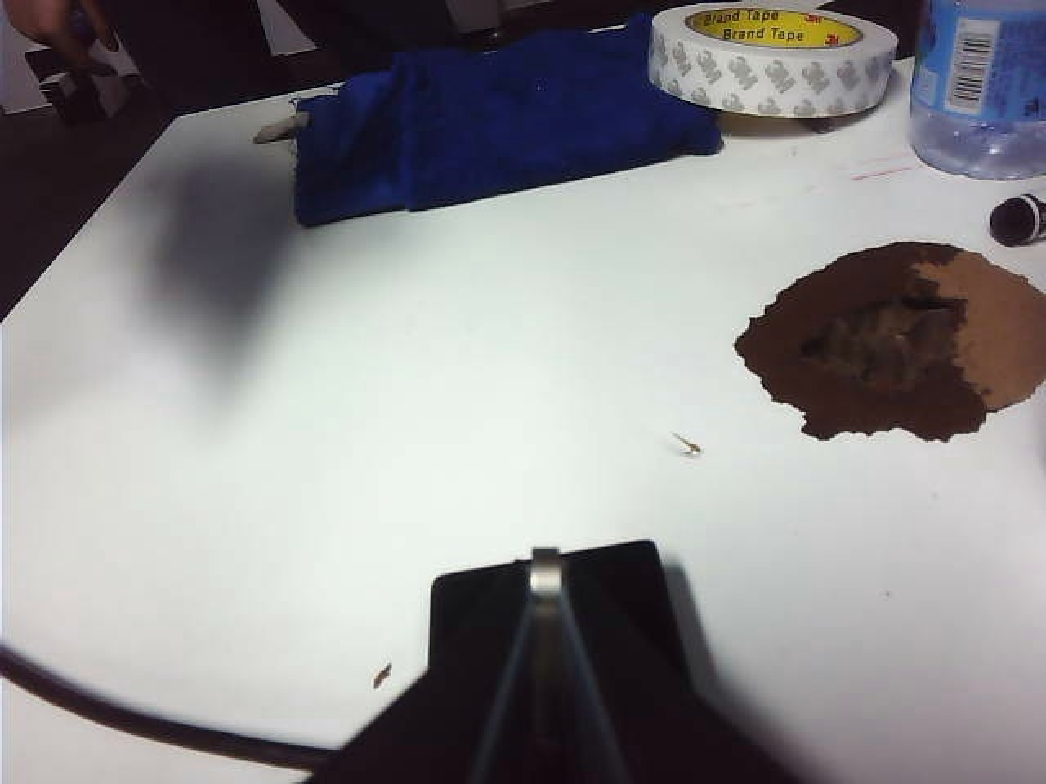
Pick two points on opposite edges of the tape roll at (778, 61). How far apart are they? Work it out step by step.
Physical span ≈ 11.0 cm
Edge pixels: (649, 53), (891, 66)
Span in the image = √((891 - 649)² + (66 - 53)²) = 242 px
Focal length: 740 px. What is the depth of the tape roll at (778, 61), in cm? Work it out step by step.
Distance from the camera = focal length · physical span / span in the image = 740 · 11.0 / 242 = 33.6 cm
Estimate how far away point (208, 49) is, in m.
0.922
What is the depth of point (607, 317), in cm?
26.4
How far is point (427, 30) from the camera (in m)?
0.973
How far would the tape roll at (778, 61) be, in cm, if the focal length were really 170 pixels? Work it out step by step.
Distance from the camera = focal length · physical span / span in the image = 170 · 11.0 / 242 = 7.7 cm
